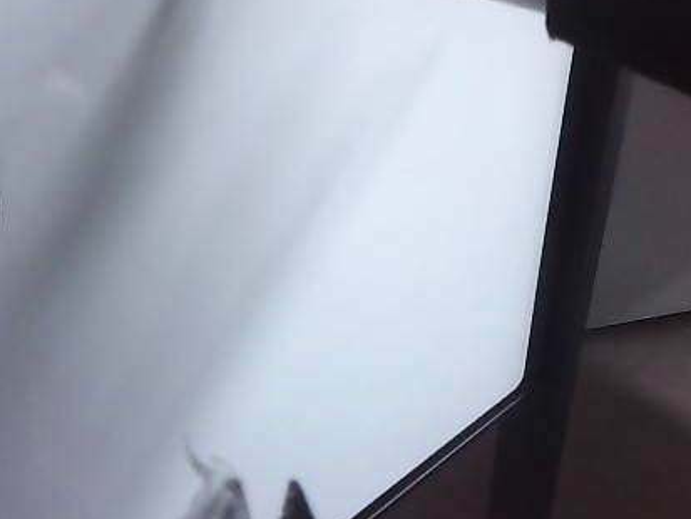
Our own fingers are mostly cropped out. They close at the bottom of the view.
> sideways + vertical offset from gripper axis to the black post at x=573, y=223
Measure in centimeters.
The gripper should go 13.8 centimeters to the right and 13.1 centimeters down.
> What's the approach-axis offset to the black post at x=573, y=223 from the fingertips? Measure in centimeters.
Around 29.7 centimeters to go.
